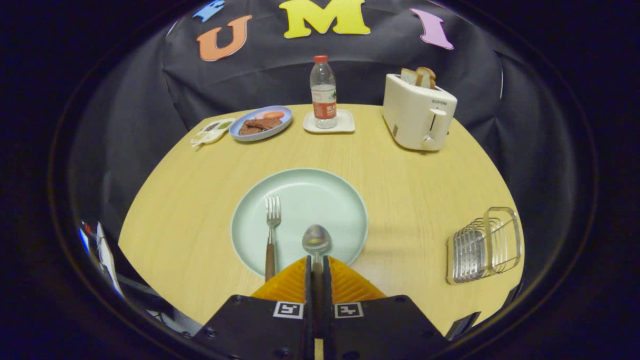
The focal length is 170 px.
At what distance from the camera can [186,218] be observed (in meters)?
0.264

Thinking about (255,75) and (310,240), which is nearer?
(310,240)

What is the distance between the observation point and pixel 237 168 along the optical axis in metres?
0.354

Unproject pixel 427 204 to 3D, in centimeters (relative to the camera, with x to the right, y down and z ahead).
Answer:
(18.8, 4.8, 25.1)

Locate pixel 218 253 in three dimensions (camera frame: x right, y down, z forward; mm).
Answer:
(-167, 135, 215)

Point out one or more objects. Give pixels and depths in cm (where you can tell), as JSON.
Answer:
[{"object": "fork", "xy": [271, 231], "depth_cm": 23.2}, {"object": "spoon", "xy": [316, 239], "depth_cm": 21.1}, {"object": "white toaster", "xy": [417, 115], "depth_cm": 27.7}, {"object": "wire cutlery holder", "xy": [484, 244]}, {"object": "pale green plate", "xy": [343, 202], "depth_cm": 26.2}, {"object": "water bottle", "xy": [323, 92]}]

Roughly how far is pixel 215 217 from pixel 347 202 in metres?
0.242

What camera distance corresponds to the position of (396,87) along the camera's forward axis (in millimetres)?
307

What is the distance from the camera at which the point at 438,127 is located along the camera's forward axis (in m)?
0.280

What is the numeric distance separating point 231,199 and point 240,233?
94 millimetres

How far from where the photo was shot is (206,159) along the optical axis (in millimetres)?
396

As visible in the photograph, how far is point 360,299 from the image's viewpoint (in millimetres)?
69

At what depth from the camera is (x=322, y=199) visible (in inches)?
10.67

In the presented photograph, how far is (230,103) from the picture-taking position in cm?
67.2

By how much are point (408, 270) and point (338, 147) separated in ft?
1.026

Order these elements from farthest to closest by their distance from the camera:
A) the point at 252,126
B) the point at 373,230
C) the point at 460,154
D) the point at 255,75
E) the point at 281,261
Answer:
the point at 255,75
the point at 252,126
the point at 460,154
the point at 373,230
the point at 281,261

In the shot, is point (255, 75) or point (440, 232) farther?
point (255, 75)

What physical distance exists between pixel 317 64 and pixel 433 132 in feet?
1.012
